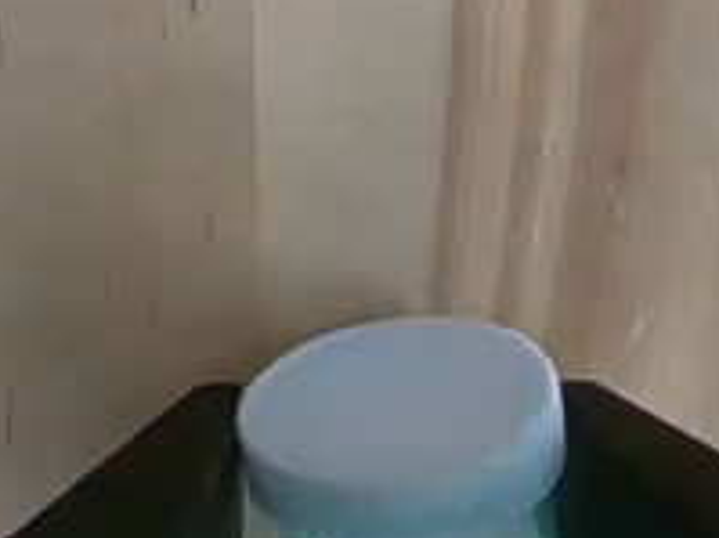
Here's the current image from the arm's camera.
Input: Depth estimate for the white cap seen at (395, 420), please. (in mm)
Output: About 97 mm.
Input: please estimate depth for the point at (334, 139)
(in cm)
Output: About 10.0 cm.
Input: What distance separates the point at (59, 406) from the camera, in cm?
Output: About 10.4 cm.
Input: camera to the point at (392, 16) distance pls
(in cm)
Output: About 9.7 cm.
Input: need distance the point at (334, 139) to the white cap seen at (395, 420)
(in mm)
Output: About 24 mm.
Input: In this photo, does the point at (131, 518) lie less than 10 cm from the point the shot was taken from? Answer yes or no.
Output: Yes.
